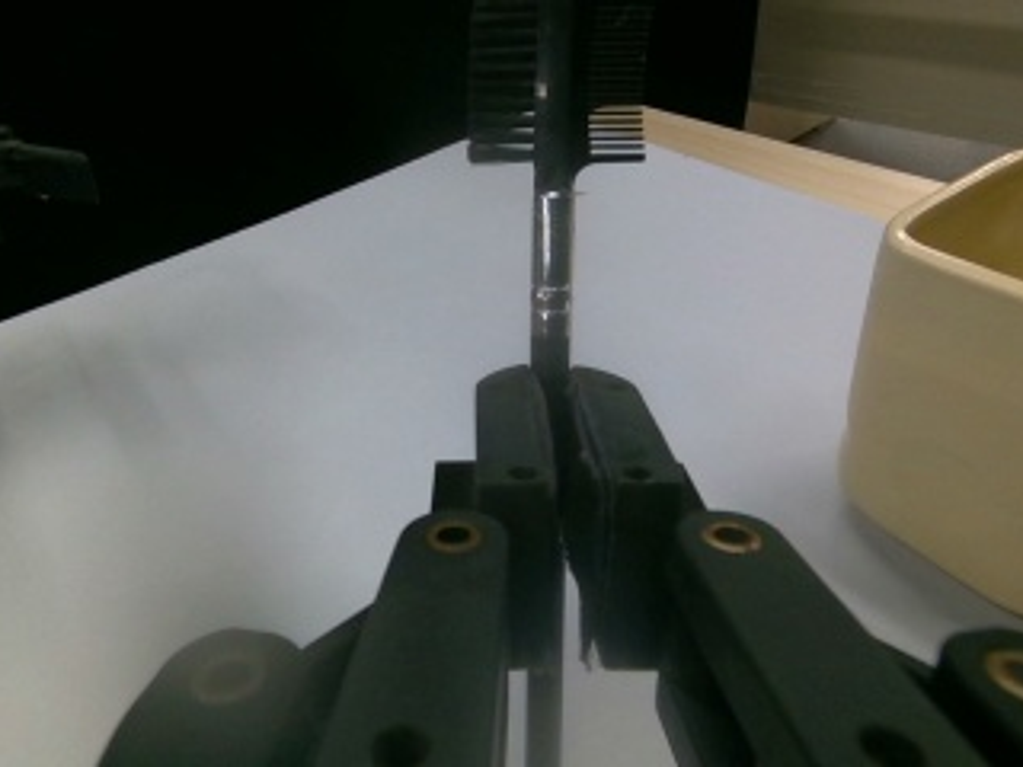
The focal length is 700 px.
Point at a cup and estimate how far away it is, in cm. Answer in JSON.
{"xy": [1005, 455], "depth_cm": 18.1}
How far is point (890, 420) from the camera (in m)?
0.211
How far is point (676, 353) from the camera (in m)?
0.339
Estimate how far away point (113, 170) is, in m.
0.842
